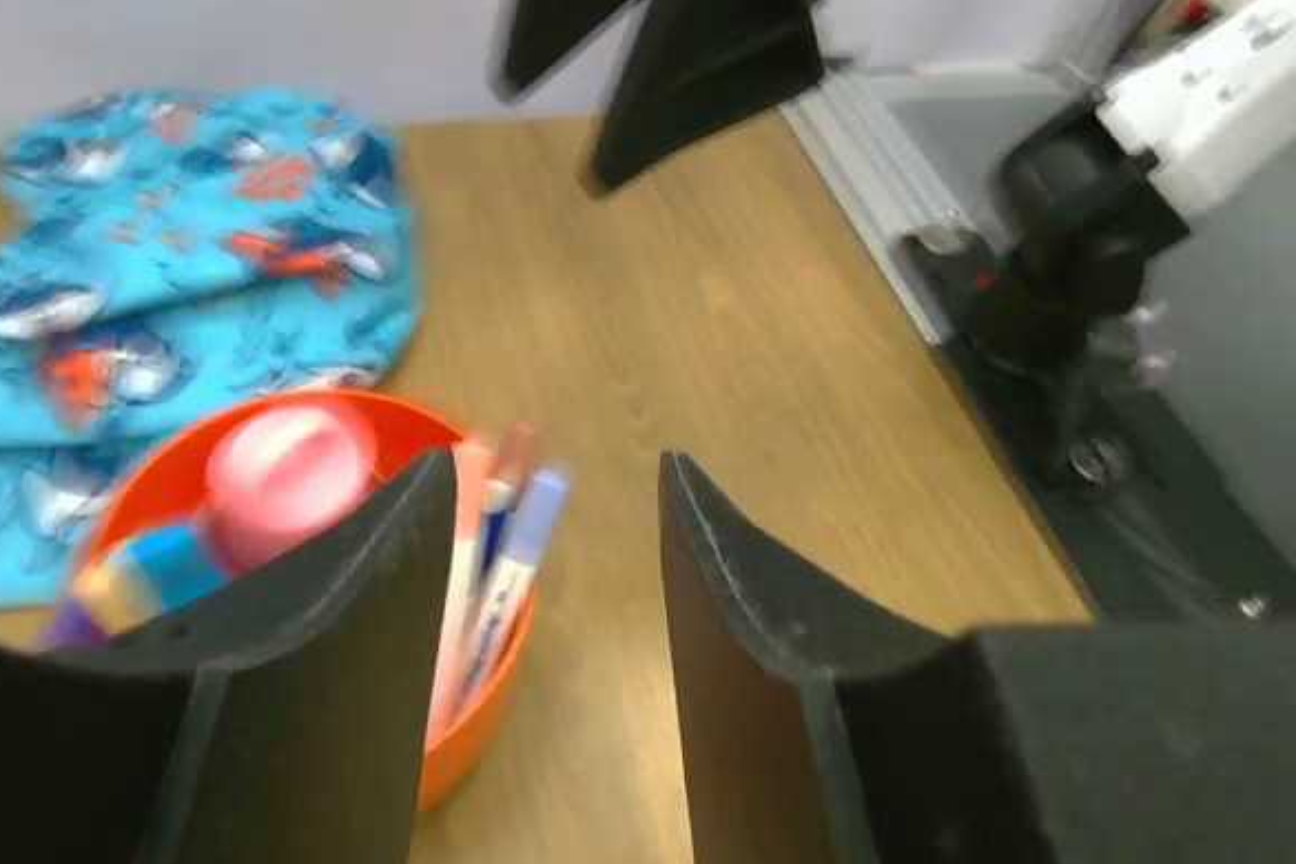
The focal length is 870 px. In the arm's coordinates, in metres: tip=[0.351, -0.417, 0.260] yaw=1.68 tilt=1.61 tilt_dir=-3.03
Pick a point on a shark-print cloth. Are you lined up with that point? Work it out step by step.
Shark-print cloth: at (211, 255)
Going straight down, the gripper lands at: (513, 831)
Error right in the picture ≈ -0.161 m
Error up in the picture ≈ 0.231 m
Picture right, in the arm's axes = (cos(yaw), sin(yaw)) = (cos(1.68), sin(1.68)) = (-0.109, 0.994)
Picture up, in the arm's axes = (-sin(yaw), cos(yaw)) = (-0.994, -0.109)
Move = error right × picture right + error up × picture up = -0.161 × (-0.109, 0.994) + 0.231 × (-0.994, -0.109) = (-0.212, -0.185) m
Target = tip + move = (0.351, -0.417) + (-0.212, -0.185) = (0.139, -0.602) m
Length of the move = √((-0.212)² + (-0.185)²) = 0.281 m
Lined up (within 0.02 m)? 0.281 ≥ 0.02, so no
